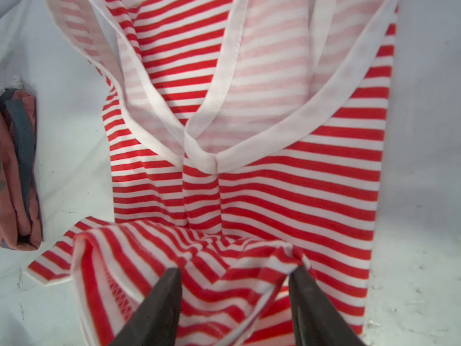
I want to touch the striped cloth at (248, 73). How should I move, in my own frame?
right by 0.5 inches, up by 2.6 inches, forward by 3.4 inches
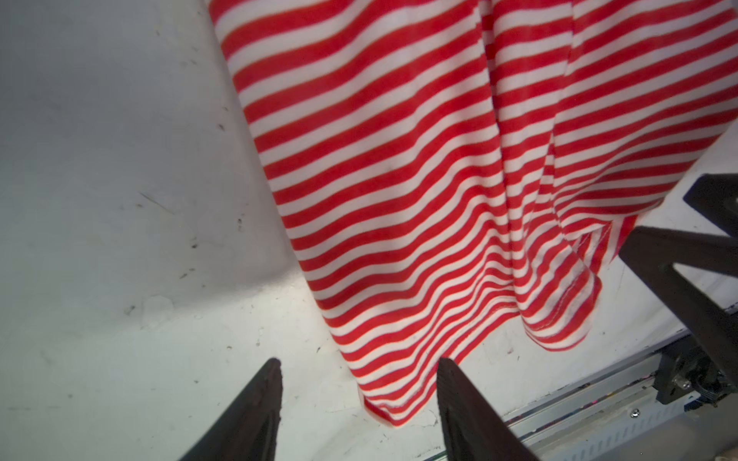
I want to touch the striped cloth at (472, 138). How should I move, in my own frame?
right by 1.8 inches, up by 2.8 inches, forward by 1.7 inches
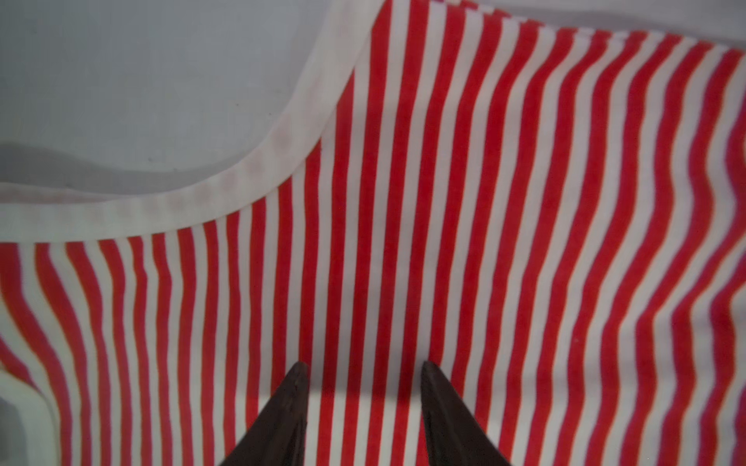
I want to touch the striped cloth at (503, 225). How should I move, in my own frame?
right by 1.8 inches, up by 2.0 inches, forward by 0.7 inches
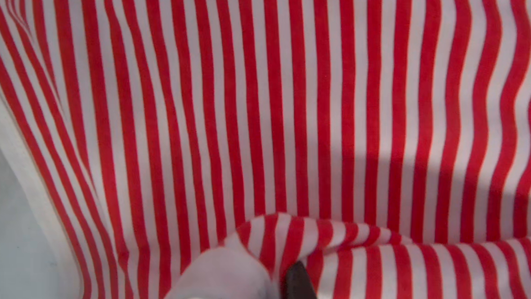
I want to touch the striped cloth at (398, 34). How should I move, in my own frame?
right by 2.0 inches, up by 2.2 inches, forward by 2.1 inches
